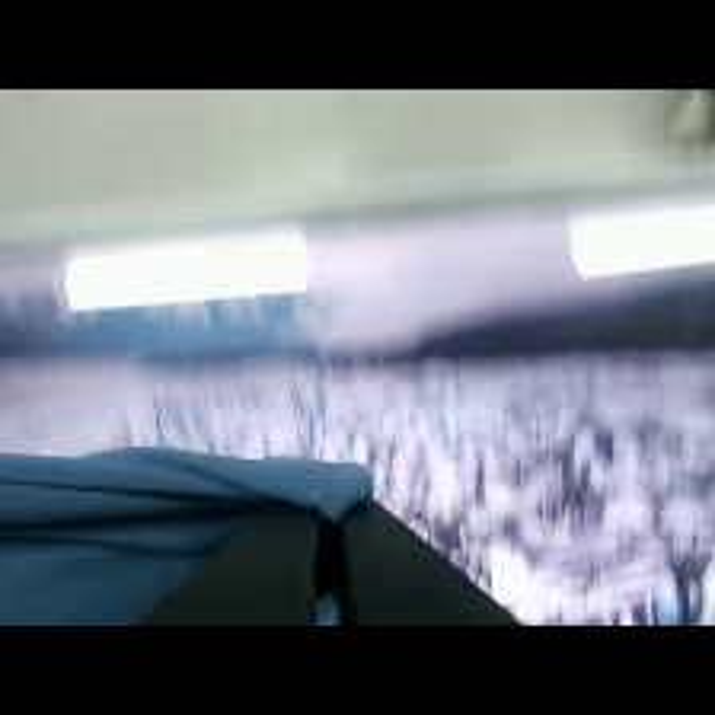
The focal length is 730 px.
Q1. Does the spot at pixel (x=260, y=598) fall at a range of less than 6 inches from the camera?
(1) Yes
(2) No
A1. 1

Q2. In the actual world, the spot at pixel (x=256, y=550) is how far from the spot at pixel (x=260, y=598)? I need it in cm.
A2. 1.8 centimetres

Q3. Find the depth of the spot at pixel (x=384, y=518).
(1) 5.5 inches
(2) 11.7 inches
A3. 1

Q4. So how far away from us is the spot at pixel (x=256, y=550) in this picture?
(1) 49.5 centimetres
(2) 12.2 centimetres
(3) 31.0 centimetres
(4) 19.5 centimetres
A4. 2

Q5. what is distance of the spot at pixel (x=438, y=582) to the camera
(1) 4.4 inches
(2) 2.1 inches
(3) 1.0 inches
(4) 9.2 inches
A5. 1

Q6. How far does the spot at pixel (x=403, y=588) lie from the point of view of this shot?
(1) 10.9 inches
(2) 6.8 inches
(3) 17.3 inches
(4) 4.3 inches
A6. 4

